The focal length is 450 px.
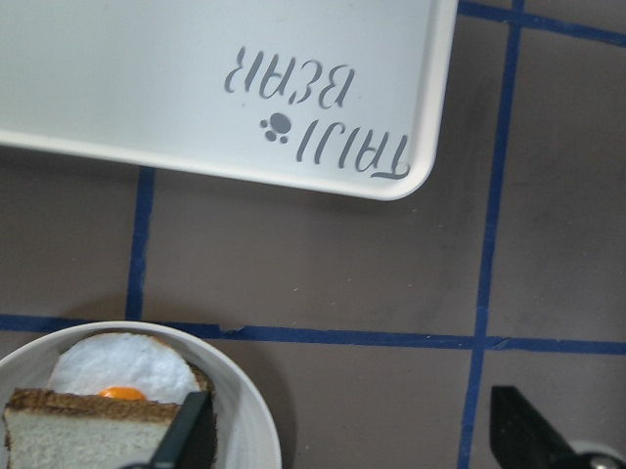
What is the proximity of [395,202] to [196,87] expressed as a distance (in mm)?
154

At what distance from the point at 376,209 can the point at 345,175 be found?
1.28 inches

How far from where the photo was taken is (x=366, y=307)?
32.1 centimetres

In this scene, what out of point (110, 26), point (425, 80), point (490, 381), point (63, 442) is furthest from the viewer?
point (490, 381)

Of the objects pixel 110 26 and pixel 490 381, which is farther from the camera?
pixel 490 381

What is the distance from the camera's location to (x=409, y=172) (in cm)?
31.9

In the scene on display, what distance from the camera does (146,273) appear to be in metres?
0.29

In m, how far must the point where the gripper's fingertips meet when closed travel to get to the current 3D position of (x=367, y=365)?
0.17

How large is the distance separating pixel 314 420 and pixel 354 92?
0.23 metres

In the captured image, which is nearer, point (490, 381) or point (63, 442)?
point (63, 442)

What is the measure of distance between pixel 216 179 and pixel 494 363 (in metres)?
0.24

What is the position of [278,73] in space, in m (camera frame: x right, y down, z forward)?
(-0.024, -0.106, 0.299)

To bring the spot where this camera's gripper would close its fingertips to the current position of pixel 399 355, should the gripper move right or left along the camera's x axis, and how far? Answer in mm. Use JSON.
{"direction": "right", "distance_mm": 49}

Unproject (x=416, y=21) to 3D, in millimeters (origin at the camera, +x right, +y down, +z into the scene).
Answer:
(70, -147, 314)

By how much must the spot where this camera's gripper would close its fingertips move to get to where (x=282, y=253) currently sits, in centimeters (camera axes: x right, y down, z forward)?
(-3.4, -4.5, 14.8)

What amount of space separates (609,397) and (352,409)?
0.21 m

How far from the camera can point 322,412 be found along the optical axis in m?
0.32

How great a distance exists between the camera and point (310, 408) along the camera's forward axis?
318 mm

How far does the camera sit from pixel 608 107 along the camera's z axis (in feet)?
1.14

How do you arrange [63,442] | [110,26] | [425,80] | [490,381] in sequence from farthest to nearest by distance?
[490,381], [425,80], [110,26], [63,442]

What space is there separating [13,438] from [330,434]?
7.59 inches

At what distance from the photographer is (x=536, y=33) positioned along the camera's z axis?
13.14 inches

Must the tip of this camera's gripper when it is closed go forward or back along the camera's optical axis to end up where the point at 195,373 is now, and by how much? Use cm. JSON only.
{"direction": "forward", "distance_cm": 12.2}

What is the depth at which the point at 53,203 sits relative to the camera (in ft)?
0.92

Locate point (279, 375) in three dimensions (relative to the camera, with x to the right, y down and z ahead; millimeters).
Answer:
(-25, 97, 313)

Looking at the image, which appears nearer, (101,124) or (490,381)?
(101,124)

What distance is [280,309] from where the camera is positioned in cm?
31.0
